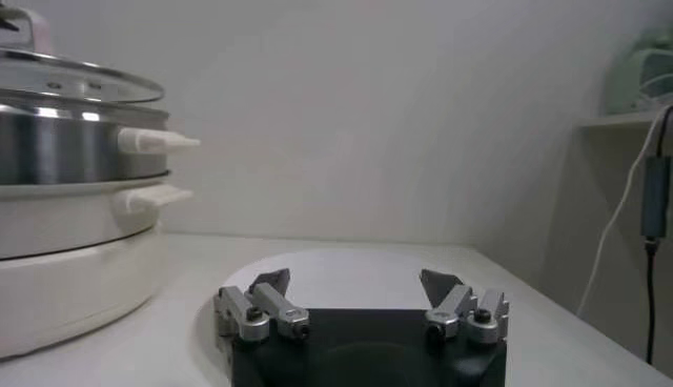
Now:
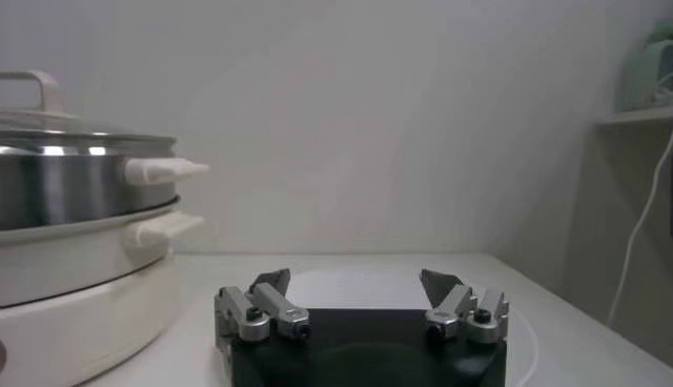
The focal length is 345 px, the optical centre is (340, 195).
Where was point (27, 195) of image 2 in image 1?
[20, 153]
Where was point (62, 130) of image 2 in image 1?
[56, 93]
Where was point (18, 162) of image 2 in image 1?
[13, 120]
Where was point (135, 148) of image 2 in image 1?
[127, 117]
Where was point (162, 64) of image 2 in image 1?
[157, 42]
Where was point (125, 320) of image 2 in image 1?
[111, 284]
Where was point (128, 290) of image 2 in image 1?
[116, 256]
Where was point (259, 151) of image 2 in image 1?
[251, 134]
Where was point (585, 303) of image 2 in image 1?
[560, 298]
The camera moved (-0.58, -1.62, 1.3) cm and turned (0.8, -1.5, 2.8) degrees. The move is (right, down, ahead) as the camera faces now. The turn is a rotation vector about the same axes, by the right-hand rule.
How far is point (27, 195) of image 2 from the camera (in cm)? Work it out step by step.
In image 1: (20, 153)
Lens distortion: small
Without the rotation = (20, 153) rotated by (-0.8, 1.5, -2.8) degrees = (35, 174)
Shift in y = 174 − 195 = -21 px
Pixels from centre = 174 − 195 = -21 px
Depth = (focal length × move down − pixels from centre × move ahead) / shift = (345 × (-1.62) − (-21) × 1.3) / (-21) = (-558.9 − (-27.3)) / (-21) = -531.6 / (-21) = 25.3 cm
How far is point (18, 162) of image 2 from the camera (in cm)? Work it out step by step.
In image 1: (13, 120)
Lens distortion: small
Without the rotation = (13, 120) rotated by (-0.8, 1.5, -2.8) degrees = (28, 142)
Shift in y = 142 − 162 = -20 px
Pixels from centre = 142 − 195 = -53 px
Depth = (focal length × move down − pixels from centre × move ahead) / shift = (345 × (-1.62) − (-53) × 1.3) / (-20) = (-558.9 − (-68.9)) / (-20) = -490 / (-20) = 24.5 cm
